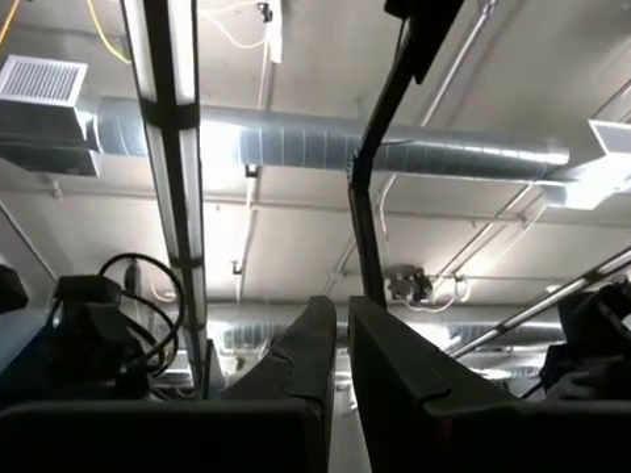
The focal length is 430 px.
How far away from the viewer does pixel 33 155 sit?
2072 mm

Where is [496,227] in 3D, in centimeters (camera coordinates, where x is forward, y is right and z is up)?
(368.2, 155.4, 7.2)

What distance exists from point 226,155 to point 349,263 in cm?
199.0

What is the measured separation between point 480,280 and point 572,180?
1941mm

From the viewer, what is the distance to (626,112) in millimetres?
2712

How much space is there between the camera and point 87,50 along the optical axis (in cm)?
212.4

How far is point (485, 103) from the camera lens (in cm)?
259.8

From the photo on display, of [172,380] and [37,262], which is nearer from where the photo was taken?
[37,262]

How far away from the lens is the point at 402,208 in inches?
134.04

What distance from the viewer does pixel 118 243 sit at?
3497mm

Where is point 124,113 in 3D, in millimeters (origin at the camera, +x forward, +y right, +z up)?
(2031, -921, 591)

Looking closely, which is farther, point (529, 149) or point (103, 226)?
point (103, 226)

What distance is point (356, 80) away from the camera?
2.382m

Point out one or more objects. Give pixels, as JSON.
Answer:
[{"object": "ceiling", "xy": [343, 361]}]

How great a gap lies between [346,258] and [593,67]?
228.2cm

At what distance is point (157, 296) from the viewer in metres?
3.948

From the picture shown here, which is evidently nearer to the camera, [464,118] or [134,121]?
[134,121]

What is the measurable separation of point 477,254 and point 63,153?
3424 millimetres
